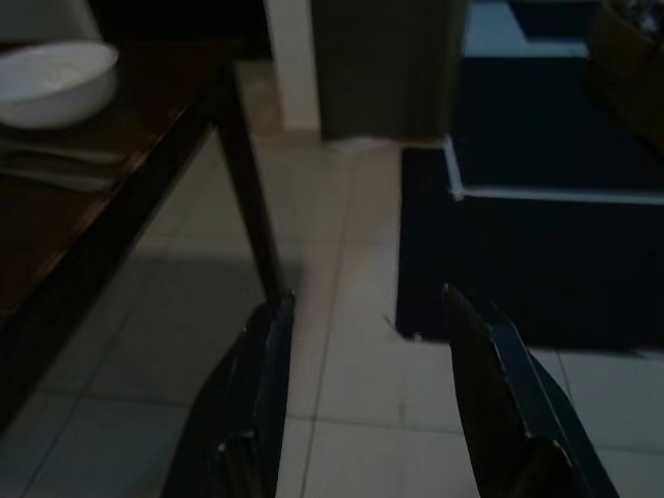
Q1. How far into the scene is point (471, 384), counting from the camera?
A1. About 84 millimeters

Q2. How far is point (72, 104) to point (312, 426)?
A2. About 701 millimeters

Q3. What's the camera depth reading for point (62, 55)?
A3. About 468 millimeters

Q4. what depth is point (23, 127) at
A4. About 419 millimeters

